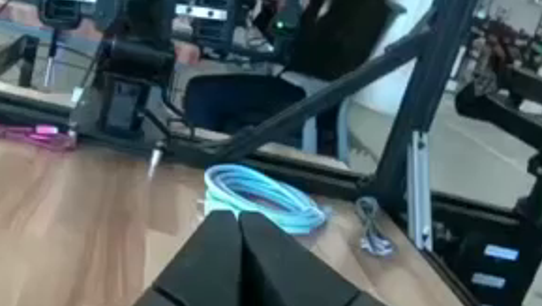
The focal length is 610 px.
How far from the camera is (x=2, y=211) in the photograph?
51.7cm

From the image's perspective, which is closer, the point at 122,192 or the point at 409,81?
the point at 122,192

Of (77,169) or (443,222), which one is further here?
(443,222)

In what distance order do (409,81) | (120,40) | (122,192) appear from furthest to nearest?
(409,81) → (120,40) → (122,192)

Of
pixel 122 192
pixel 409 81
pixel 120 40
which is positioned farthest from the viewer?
pixel 409 81

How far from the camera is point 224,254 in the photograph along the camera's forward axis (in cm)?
8.7

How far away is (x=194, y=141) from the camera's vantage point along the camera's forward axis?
0.814 m

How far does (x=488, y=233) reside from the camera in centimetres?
90.4

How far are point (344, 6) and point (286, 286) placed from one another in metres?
2.308

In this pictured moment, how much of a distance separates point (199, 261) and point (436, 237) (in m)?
0.849

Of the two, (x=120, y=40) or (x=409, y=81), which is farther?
(x=409, y=81)

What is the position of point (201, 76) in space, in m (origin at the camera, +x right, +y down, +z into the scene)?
(-0.265, -0.288, 2.258)

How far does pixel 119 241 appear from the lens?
536 millimetres

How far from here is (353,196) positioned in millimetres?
846

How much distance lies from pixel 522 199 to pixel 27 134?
728 mm

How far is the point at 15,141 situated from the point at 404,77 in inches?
20.88

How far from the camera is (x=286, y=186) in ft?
2.474

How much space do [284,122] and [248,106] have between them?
150.0 centimetres

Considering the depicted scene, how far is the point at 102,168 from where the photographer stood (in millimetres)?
688

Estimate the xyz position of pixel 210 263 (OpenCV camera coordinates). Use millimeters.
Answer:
(-8, 15, 83)

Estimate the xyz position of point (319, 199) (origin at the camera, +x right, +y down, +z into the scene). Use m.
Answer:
(0.060, 0.061, 0.812)

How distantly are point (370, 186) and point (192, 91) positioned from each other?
59.02 inches

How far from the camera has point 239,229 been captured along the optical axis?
0.319ft
